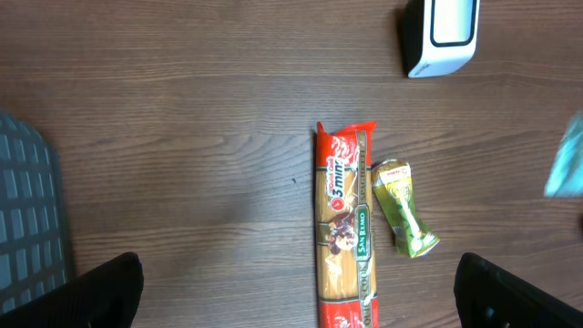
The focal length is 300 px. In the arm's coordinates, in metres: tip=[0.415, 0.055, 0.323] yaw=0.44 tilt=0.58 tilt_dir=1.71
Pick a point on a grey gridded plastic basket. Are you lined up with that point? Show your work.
Grey gridded plastic basket: pixel (35, 250)
Spot straight below the gripper: (246, 210)
Offset right in the picture ≈ -0.206 m
Offset up in the picture ≈ -0.033 m
Picture right, in the arm's axes = (cos(yaw), sin(yaw)) = (cos(0.44), sin(0.44)) = (0.905, 0.426)
Picture up, in the arm's axes = (-sin(yaw), cos(yaw)) = (-0.426, 0.905)
Move = offset right · picture right + offset up · picture up = -0.206 · (0.905, 0.426) + (-0.033) · (-0.426, 0.905) = (-0.172, -0.118) m
New position = tip + move = (0.415, 0.055) + (-0.172, -0.118) = (0.243, -0.063) m
Distance to move = √((-0.172)² + (-0.118)²) = 0.209 m
Lined up (within 0.02 m)? 0.209 ≥ 0.02, so no
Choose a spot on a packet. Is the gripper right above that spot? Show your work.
Packet: pixel (417, 240)
Spot straight below the gripper: (246, 210)
Offset right in the picture ≈ 0.226 m
Offset up in the picture ≈ -0.036 m
Picture right, in the arm's axes = (cos(yaw), sin(yaw)) = (cos(0.44), sin(0.44)) = (0.905, 0.426)
Picture up, in the arm's axes = (-sin(yaw), cos(yaw)) = (-0.426, 0.905)
Move = offset right · picture right + offset up · picture up = 0.226 · (0.905, 0.426) + (-0.036) · (-0.426, 0.905) = (0.220, 0.064) m
New position = tip + move = (0.415, 0.055) + (0.220, 0.064) = (0.635, 0.119) m
Distance to move = √(0.220² + 0.064²) = 0.229 m
Lined up (within 0.02 m)? 0.229 ≥ 0.02, so no
